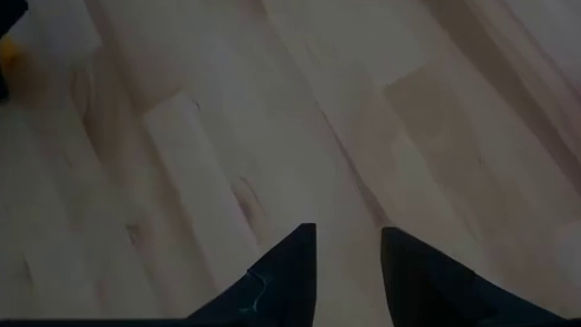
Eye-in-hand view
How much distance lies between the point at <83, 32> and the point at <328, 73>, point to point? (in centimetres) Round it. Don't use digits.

Twenty-three centimetres

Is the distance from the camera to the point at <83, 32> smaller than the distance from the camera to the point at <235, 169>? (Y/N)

N

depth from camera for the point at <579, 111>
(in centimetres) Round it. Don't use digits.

Twenty-six centimetres

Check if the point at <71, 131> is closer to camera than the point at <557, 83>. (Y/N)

N

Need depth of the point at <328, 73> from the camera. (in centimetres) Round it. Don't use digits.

Thirty-one centimetres

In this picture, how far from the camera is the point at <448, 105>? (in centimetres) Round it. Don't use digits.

Twenty-eight centimetres

